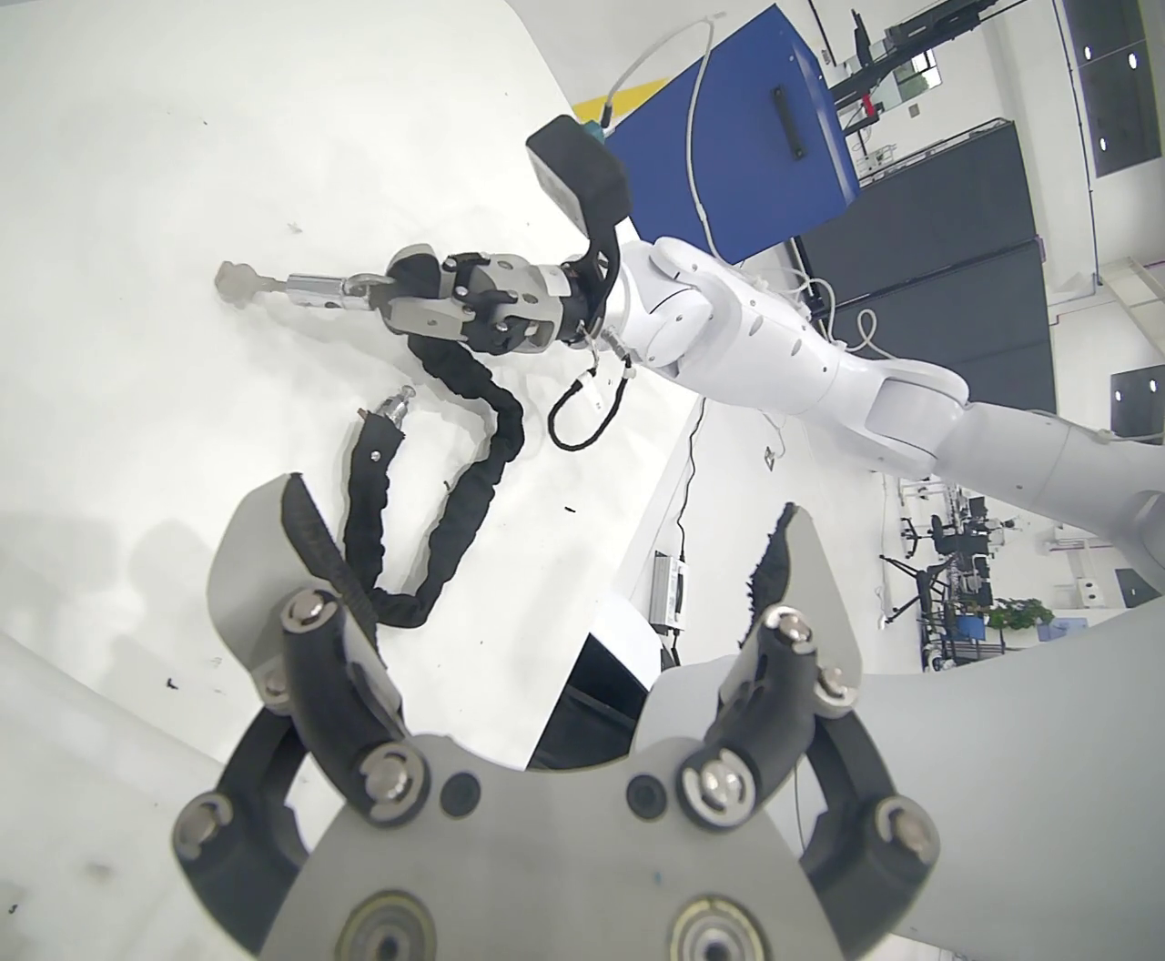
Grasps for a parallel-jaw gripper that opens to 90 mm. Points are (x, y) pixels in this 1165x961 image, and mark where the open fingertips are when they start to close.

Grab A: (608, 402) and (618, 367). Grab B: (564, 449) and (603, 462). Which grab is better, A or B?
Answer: A

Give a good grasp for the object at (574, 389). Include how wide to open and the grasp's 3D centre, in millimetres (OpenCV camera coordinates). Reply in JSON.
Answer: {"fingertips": [[593, 363], [616, 443]], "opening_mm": 85, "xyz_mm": [49, -87, 447]}

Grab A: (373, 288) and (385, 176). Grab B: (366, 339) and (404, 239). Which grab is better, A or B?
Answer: B

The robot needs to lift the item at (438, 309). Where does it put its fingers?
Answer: [[404, 239], [410, 364]]

